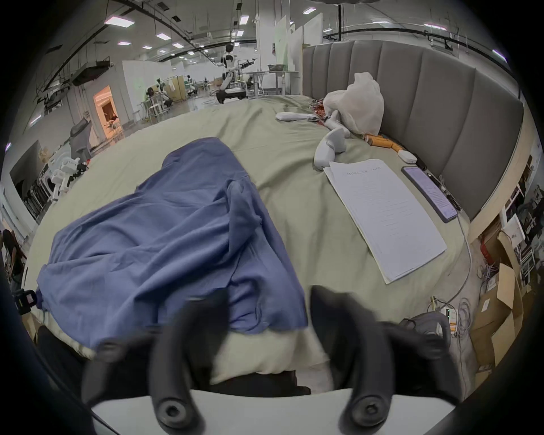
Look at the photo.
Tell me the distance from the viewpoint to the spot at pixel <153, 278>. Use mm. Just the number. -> 127
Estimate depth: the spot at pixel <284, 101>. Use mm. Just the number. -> 670
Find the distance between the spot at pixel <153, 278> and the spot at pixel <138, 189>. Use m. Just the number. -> 0.217
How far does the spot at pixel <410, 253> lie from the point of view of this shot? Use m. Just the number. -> 0.156
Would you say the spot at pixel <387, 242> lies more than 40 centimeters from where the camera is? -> No
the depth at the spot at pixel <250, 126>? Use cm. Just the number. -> 43.3
